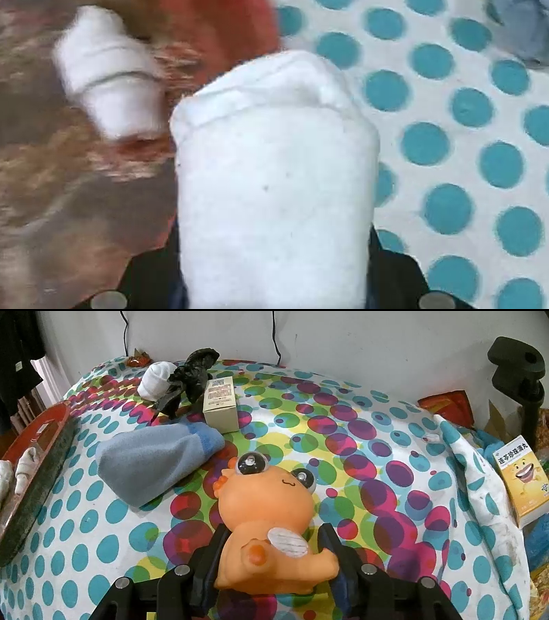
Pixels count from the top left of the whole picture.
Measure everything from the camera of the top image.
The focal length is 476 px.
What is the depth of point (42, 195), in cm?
20.3
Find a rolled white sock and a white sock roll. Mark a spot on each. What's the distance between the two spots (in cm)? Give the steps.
Rolled white sock: pixel (113, 70), depth ≈ 19.5 cm
White sock roll: pixel (276, 210), depth ≈ 8.5 cm
Offset in the image plane ≈ 7.4 cm
Depth offset = 19.5 − 8.5 = 11.0 cm
Straight-line distance = √(offset in the image plane² + depth offset²) = √(7.4² + 11.0²) = 13.3 cm
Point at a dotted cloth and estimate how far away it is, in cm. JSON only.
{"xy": [474, 171], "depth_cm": 20.4}
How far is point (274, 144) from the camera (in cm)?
9.2
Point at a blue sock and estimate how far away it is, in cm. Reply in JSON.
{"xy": [532, 4], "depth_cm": 21.1}
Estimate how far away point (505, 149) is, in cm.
21.0
